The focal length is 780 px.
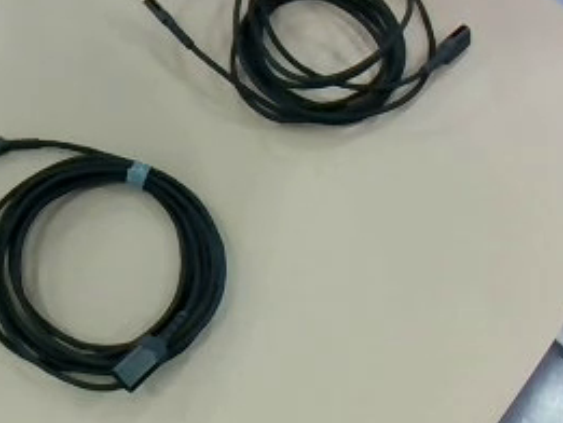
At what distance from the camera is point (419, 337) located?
18.65 inches

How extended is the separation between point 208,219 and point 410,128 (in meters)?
0.159

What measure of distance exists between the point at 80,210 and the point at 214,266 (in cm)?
9.3

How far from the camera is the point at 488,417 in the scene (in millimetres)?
460

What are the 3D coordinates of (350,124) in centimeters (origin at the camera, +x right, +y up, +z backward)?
(4.7, 5.8, -51.6)

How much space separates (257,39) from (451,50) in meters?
0.138

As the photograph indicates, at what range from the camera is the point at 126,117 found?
502mm

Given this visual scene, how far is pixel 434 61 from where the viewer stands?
535 millimetres

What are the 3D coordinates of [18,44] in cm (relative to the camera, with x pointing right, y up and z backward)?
(-18.0, 11.9, -51.5)

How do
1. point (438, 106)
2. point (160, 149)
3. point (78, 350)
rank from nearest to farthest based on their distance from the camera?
point (78, 350)
point (160, 149)
point (438, 106)

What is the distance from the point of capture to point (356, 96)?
0.524 m

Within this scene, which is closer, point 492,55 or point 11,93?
point 11,93

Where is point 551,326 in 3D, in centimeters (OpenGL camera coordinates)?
(17.8, -7.2, -48.9)

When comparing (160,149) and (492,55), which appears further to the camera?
(492,55)

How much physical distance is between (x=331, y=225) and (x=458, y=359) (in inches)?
4.55

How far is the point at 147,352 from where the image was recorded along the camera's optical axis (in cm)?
41.6

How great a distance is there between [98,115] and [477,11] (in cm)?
29.7

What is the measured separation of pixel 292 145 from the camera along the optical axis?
511 mm

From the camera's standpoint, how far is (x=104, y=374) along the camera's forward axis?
0.435 meters

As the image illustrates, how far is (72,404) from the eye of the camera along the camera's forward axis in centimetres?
42.8

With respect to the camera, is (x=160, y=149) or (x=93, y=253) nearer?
(x=93, y=253)

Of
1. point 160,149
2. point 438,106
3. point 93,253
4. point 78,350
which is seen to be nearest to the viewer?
point 78,350

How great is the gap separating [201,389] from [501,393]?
187 mm
